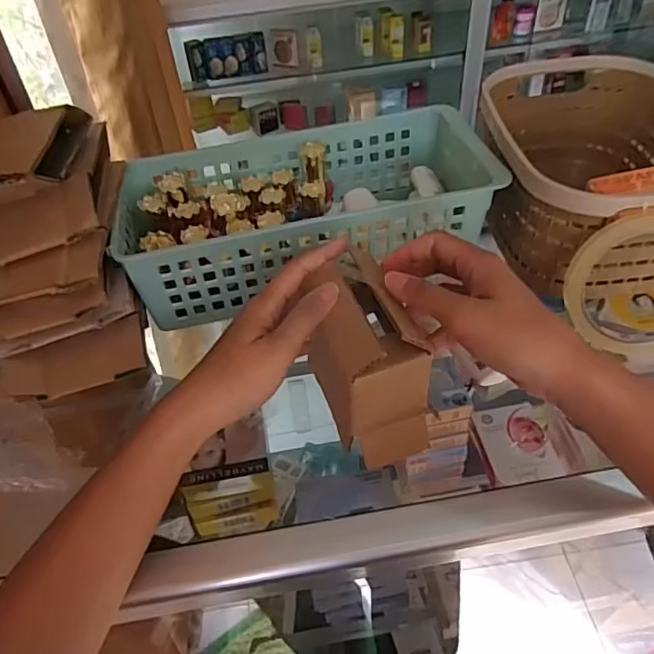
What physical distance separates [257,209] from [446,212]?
0.155 meters

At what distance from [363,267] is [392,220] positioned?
0.291ft

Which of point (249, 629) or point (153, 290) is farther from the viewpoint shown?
point (249, 629)

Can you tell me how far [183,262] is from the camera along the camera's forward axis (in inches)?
15.97

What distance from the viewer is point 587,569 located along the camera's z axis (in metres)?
1.205

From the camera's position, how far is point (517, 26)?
70.77 inches

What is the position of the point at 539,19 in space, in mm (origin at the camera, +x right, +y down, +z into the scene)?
(653, -935, 1786)

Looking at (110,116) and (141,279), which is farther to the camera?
(110,116)

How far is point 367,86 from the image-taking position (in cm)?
182.2

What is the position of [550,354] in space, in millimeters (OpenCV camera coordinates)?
(116, 15, 287)

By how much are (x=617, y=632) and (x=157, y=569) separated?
1.099m

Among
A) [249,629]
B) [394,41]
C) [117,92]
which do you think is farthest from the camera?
[394,41]

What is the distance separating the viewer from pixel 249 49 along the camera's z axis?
1.677 metres

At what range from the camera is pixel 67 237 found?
14.67 inches

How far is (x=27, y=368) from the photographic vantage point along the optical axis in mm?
387

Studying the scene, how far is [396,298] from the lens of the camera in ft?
1.088

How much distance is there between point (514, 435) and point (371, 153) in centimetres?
32.5

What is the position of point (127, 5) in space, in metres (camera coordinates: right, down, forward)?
(-0.374, -0.597, 1.075)

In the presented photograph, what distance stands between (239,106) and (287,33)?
0.260 meters

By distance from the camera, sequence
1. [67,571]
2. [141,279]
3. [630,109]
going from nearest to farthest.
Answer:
[67,571]
[141,279]
[630,109]

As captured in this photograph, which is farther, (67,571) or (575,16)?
(575,16)

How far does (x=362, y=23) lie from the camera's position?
1.716 metres

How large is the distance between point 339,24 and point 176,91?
2.057ft
